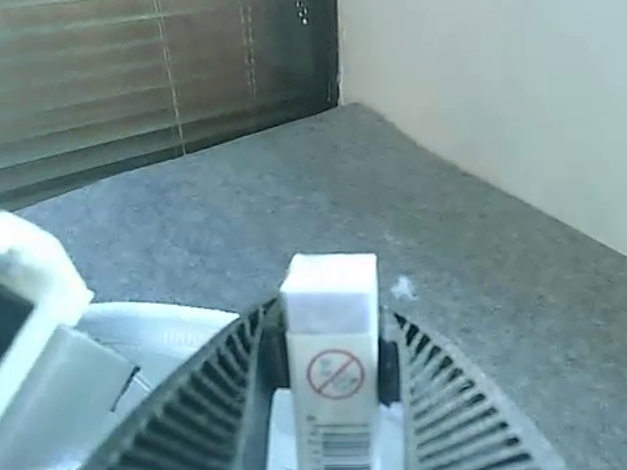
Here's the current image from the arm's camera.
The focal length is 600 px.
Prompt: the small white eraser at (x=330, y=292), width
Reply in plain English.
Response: In reality, the small white eraser at (x=330, y=292) is 0.7 inches wide.

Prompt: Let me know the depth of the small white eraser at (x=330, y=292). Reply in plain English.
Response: From where the picture was taken, the small white eraser at (x=330, y=292) is about 4.4 inches away.

